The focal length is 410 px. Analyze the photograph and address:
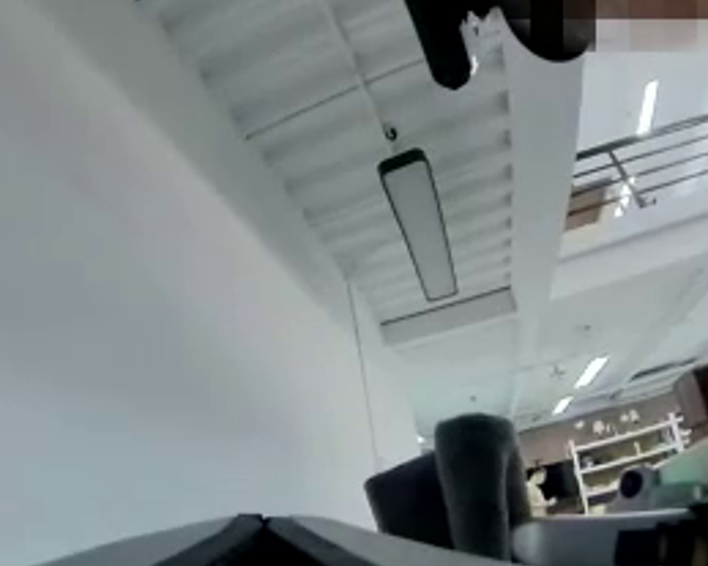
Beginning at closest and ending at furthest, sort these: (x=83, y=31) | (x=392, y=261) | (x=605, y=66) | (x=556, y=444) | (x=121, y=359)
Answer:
1. (x=121, y=359)
2. (x=83, y=31)
3. (x=392, y=261)
4. (x=605, y=66)
5. (x=556, y=444)

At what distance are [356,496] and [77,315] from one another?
143.7cm

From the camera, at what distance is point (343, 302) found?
7.921 feet

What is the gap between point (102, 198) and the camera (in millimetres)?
693

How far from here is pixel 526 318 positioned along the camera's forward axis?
348.8 cm

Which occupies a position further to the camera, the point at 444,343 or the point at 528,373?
the point at 528,373

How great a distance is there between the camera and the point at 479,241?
104.23 inches

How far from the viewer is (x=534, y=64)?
1.505 m

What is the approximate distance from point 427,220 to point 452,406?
4897 millimetres

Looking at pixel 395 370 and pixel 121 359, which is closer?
pixel 121 359

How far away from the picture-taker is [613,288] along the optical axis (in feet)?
11.154

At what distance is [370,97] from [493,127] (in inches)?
24.55

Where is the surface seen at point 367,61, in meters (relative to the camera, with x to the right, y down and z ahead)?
(0.074, -0.833, 1.498)

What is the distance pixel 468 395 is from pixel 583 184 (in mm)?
3149

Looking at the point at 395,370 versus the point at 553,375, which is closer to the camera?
the point at 395,370

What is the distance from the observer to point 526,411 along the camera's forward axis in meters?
6.925

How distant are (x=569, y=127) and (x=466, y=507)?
1860 millimetres

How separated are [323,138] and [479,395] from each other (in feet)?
16.262

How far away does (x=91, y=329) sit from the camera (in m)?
0.577

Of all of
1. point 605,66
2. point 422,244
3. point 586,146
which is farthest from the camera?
point 586,146

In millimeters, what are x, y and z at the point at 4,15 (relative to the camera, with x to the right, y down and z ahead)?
(-610, -527, 527)

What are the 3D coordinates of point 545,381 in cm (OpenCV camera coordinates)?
(268.7, 131.1, 560.4)

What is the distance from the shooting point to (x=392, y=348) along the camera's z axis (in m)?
3.575
